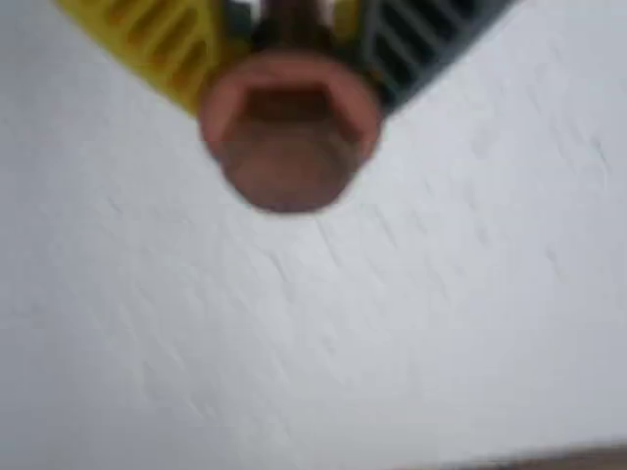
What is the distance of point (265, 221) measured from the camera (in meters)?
0.281

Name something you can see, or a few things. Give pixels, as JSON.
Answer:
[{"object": "copper hex-head bolt", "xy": [289, 137]}]
